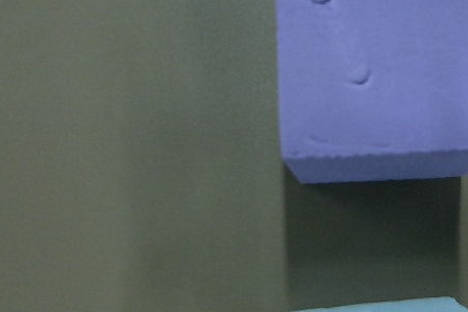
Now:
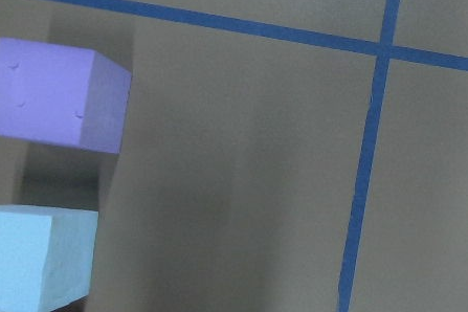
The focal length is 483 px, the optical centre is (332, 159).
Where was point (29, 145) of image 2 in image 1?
[287, 195]
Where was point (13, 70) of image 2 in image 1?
[324, 8]
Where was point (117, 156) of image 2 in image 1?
[459, 183]
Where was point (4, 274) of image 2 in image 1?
out of view
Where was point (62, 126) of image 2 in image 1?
out of view
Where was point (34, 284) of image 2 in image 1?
out of view
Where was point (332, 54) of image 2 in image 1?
out of view
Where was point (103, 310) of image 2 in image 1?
out of view
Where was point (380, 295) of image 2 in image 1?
out of view
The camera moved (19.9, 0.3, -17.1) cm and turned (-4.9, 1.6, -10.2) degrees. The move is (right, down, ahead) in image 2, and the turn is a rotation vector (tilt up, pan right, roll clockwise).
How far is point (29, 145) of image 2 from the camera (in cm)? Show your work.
In image 1: (287, 195)
Lens distortion: small
With the camera's turn undone = (287, 195) rotated by (4.9, -1.6, 10.2) degrees = (272, 144)
Parallax in x = 272 - 29 = 243 px
Pixels from centre = 272 - 332 = -60 px
Depth = (focal length · move right - pixels from centre · move ahead) / parallax = (483 · 19.9 - (-60) · (-17.1)) / 243 = (9611.7 - 1026) / 243 = 8585.7 / 243 = 35.3 cm
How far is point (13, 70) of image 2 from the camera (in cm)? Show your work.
In image 1: (324, 8)
Lens distortion: small
With the camera's turn undone = (324, 8) rotated by (4.9, -1.6, 10.2) degrees = (342, -39)
Parallax in x = 342 - 13 = 329 px
Pixels from centre = 342 - 332 = 10 px
Depth = (focal length · move right - pixels from centre · move ahead) / parallax = (483 · 19.9 - 10 · (-17.1)) / 329 = (9611.7 - (-171)) / 329 = 9782.7 / 329 = 29.7 cm
